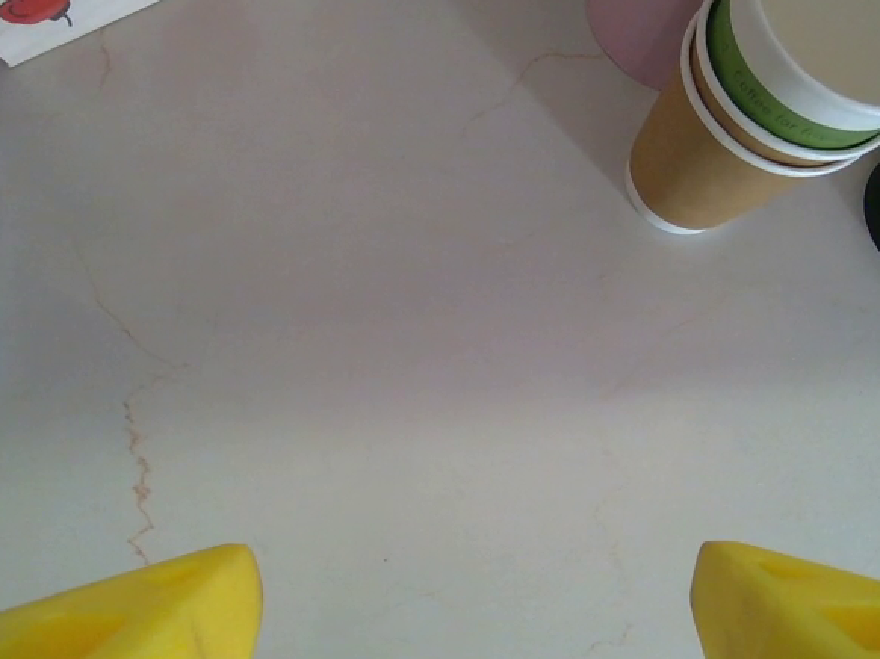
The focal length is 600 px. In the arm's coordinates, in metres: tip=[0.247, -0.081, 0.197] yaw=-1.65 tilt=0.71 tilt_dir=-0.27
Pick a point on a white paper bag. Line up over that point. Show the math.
White paper bag: at (23, 21)
Spot straight below the gripper: (411, 526)
Gap right in the image ~ -0.181 m
Gap up in the image ~ 0.225 m
Image right, in the arm's axes = (cos(yaw), sin(yaw)) = (cos(-1.65), sin(-1.65)) = (-0.079, -0.997)
Image up, in the arm's axes = (-sin(yaw), cos(yaw)) = (0.997, -0.079)
Move = gap right * image right + gap up * image up = -0.181 * (-0.079, -0.997) + 0.225 * (0.997, -0.079) = (0.239, 0.163) m
Target = tip + move = (0.247, -0.081) + (0.239, 0.163) = (0.486, 0.082) m
Distance to move = sqrt(0.239**2 + 0.163**2) = 0.289 m
Lined up already (within 0.02 m)? 0.289 >= 0.02, so no
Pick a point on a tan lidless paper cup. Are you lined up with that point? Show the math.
Tan lidless paper cup: at (696, 179)
Spot straight below the gripper: (411, 526)
Gap right in the image ~ 0.119 m
Gap up in the image ~ 0.146 m
Image right, in the arm's axes = (cos(yaw), sin(yaw)) = (cos(-1.65), sin(-1.65)) = (-0.079, -0.997)
Image up, in the arm's axes = (-sin(yaw), cos(yaw)) = (0.997, -0.079)
Move = gap right * image right + gap up * image up = 0.119 * (-0.079, -0.997) + 0.146 * (0.997, -0.079) = (0.136, -0.130) m
Target = tip + move = (0.247, -0.081) + (0.136, -0.130) = (0.383, -0.211) m
Distance to move = sqrt(0.136**2 + (-0.130)**2) = 0.188 m
Lined up (within 0.02 m)? 0.188 >= 0.02, so no
